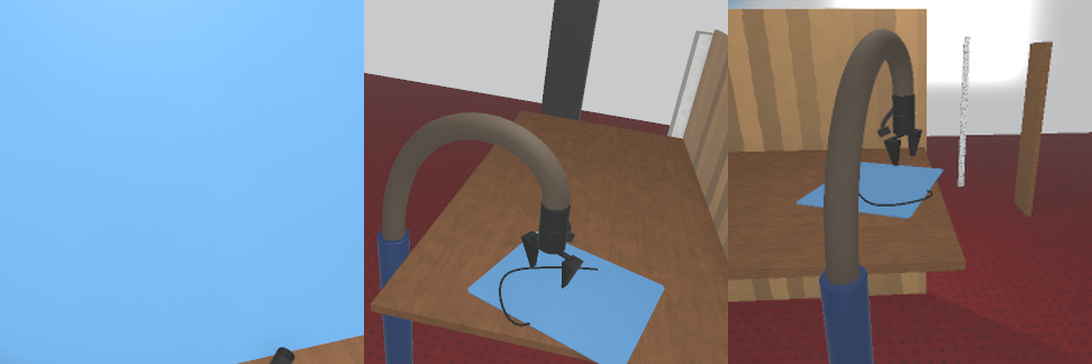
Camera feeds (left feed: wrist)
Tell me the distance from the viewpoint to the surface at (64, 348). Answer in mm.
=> About 206 millimeters.
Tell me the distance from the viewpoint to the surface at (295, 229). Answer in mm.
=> About 192 millimeters.
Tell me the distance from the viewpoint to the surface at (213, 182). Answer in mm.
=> About 186 millimeters.
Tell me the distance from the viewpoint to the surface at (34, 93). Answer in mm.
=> About 176 millimeters.
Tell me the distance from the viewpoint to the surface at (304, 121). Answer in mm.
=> About 180 millimeters.
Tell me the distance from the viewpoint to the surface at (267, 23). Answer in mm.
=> About 170 millimeters.
